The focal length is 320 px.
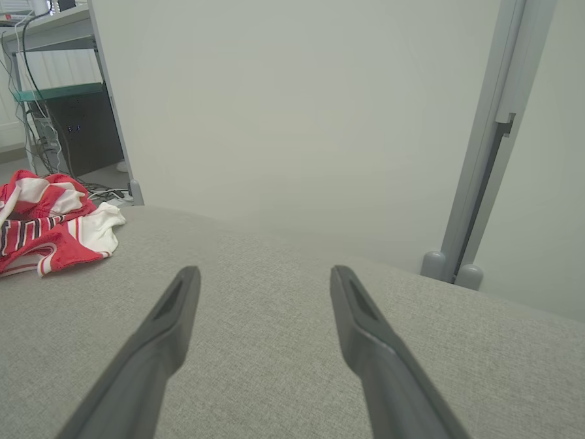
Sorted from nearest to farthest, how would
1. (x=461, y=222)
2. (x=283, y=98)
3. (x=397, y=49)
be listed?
(x=397, y=49) → (x=461, y=222) → (x=283, y=98)

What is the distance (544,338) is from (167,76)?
90.4 cm

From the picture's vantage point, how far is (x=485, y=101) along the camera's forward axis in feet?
1.756

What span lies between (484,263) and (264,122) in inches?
20.57

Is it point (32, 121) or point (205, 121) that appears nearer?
point (205, 121)

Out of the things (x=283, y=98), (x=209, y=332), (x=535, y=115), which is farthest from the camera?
(x=283, y=98)

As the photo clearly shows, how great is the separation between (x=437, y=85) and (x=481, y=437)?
0.517 metres

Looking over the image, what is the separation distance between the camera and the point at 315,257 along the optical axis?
41.1cm

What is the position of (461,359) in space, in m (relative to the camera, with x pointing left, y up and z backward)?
(-0.129, -0.108, -0.251)

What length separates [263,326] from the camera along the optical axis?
0.901 ft

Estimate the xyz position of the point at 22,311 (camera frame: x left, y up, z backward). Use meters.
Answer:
(0.273, -0.092, -0.290)

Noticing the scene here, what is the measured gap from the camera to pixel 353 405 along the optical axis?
0.209 meters

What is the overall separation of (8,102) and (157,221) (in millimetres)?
3009

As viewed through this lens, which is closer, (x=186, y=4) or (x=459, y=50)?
(x=459, y=50)

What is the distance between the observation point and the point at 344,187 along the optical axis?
707 mm

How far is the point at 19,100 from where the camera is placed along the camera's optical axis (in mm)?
1583

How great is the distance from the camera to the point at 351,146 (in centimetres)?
66.7

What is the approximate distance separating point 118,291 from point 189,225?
0.184 metres

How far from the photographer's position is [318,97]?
663mm

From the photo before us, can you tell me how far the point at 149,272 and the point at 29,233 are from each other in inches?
6.37

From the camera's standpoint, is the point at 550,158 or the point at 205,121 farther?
the point at 205,121

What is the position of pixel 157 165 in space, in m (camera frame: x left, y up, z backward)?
(0.431, 0.172, -0.999)

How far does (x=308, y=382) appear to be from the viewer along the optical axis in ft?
0.738
